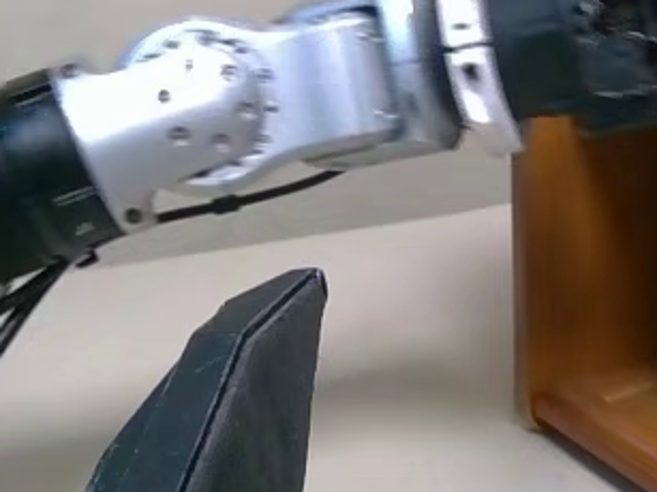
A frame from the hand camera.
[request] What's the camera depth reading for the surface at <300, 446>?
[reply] Approximately 4 in
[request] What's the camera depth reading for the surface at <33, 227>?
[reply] Approximately 10 in
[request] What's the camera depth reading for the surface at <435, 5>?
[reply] Approximately 10 in
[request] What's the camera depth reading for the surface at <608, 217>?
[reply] Approximately 14 in
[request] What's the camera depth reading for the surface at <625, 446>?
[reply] Approximately 12 in
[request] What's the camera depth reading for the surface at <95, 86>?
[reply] Approximately 10 in
